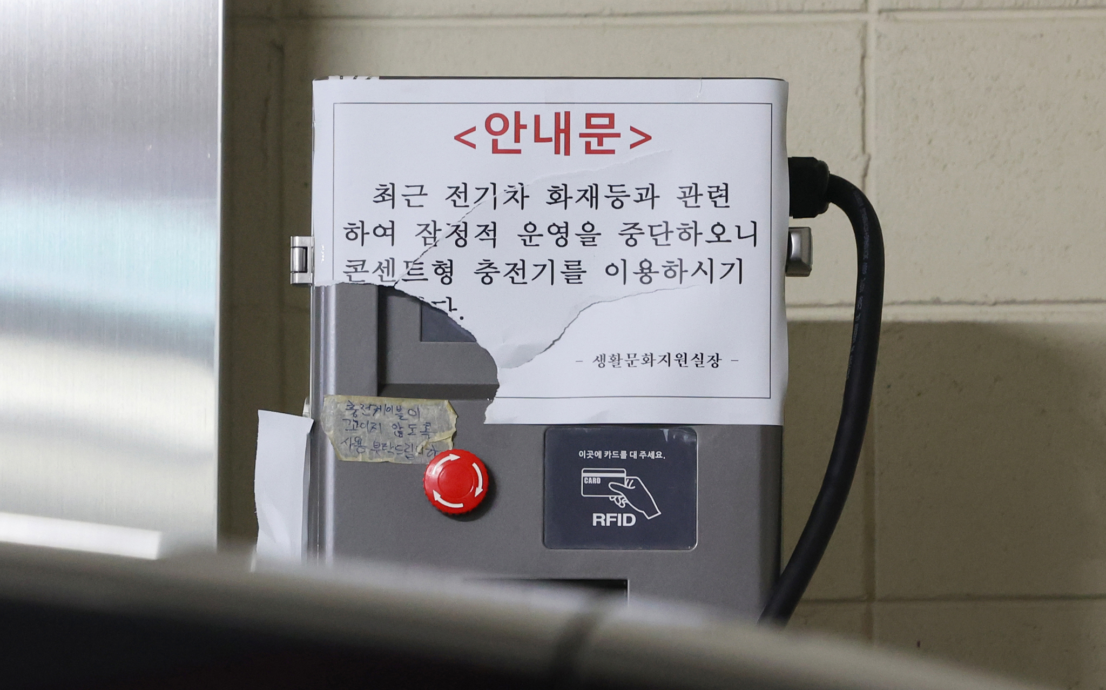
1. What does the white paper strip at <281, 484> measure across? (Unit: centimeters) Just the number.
3.4
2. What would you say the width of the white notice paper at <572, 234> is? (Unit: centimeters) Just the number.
30.4
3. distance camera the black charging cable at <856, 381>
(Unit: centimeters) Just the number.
81.6
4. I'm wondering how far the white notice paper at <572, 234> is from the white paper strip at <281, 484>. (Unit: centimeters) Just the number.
24.4
